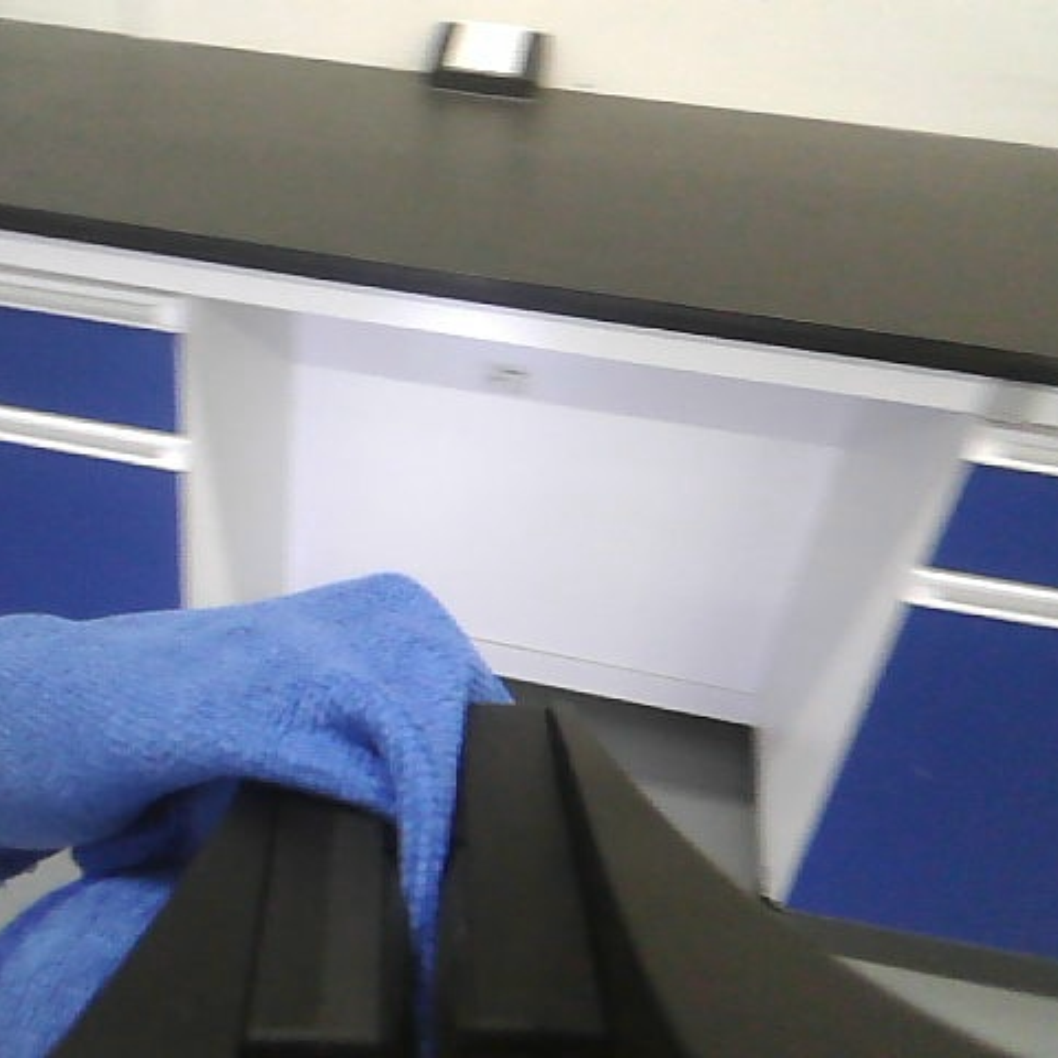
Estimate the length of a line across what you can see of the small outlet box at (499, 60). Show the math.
Actual size: about 14.7 cm
Edge pixels: (432, 54), (544, 64)
Size in pixels = sqrt((544 - 432)^2 + (64 - 54)^2) = 112 px
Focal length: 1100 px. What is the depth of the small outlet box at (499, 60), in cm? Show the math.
Depth = focal length * actual size / size in pixels = 1100 * 14.7 / 112 = 144.4 cm
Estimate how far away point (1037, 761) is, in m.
1.051
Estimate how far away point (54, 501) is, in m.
1.132
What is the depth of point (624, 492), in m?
1.394
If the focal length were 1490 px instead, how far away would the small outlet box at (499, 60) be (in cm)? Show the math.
Depth = focal length * actual size / size in pixels = 1490 * 14.7 / 112 = 195.6 cm
